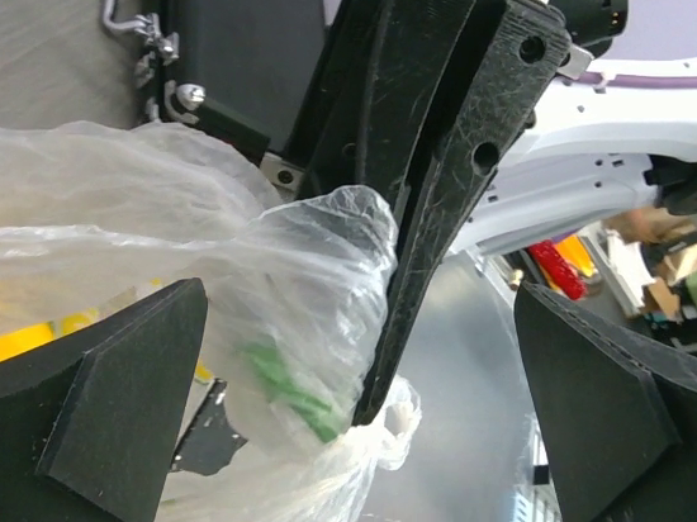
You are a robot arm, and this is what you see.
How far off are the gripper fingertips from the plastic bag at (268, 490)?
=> ~62 millimetres
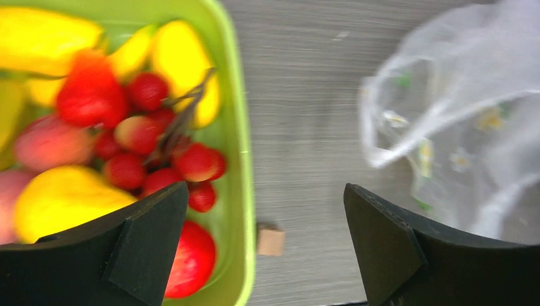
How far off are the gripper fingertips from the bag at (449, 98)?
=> ~194 millimetres
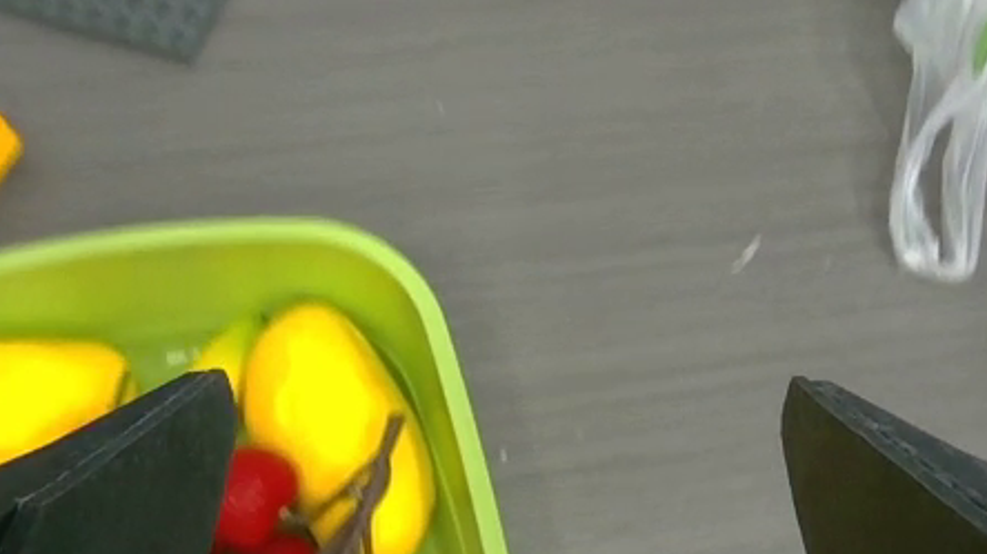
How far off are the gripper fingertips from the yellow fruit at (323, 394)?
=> ~254 millimetres
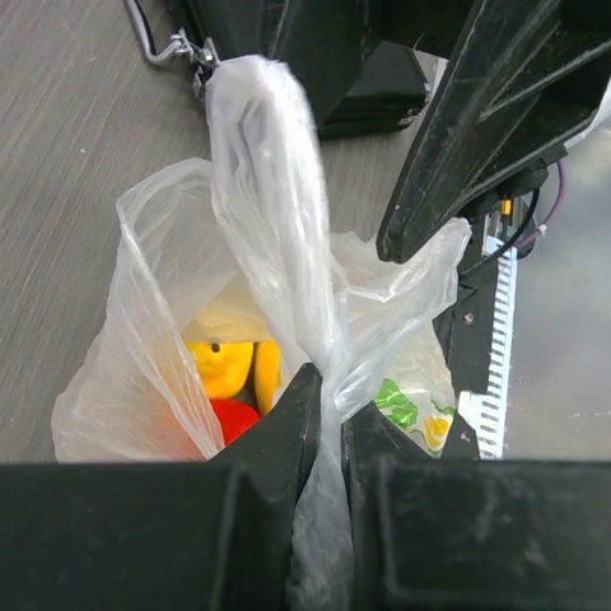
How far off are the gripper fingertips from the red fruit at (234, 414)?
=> ~246 millimetres
